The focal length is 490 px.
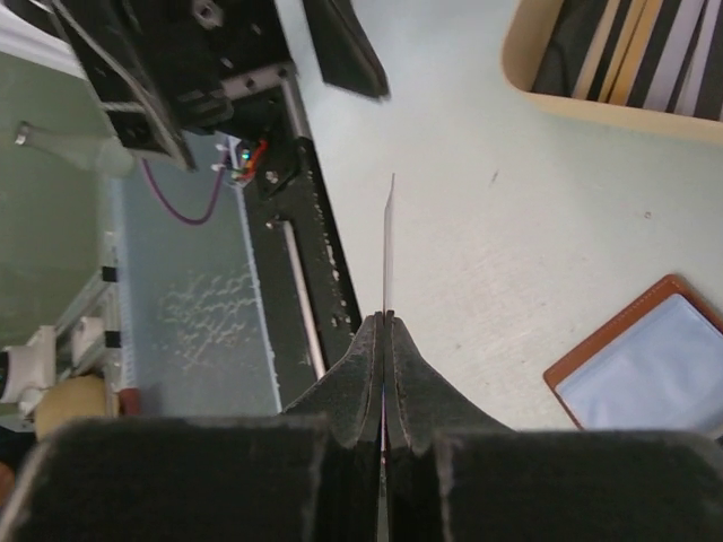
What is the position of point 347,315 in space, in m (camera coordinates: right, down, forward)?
(-0.013, 0.042, 0.463)

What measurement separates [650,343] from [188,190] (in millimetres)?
643

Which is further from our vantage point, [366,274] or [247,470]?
[366,274]

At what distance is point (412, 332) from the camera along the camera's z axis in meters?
0.41

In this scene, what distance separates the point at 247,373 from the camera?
1.834 ft

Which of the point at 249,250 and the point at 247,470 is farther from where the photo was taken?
the point at 249,250

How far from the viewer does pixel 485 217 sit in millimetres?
373

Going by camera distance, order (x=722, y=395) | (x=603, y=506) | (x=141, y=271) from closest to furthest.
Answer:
(x=603, y=506) < (x=722, y=395) < (x=141, y=271)

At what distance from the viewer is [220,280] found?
2.054ft

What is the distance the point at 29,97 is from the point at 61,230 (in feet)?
1.55

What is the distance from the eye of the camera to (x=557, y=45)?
328 mm

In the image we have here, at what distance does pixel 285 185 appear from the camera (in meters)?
0.56

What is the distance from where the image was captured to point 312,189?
0.52m

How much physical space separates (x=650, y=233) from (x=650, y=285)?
0.03 metres

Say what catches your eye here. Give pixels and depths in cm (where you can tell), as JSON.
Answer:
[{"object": "see-through pocket", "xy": [656, 378]}, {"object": "tan tray", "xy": [687, 123], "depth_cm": 24.4}]

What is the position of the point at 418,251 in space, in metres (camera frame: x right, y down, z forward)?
(0.049, -0.017, 0.415)

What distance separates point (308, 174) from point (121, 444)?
0.51 m

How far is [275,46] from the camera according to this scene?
28.1 centimetres
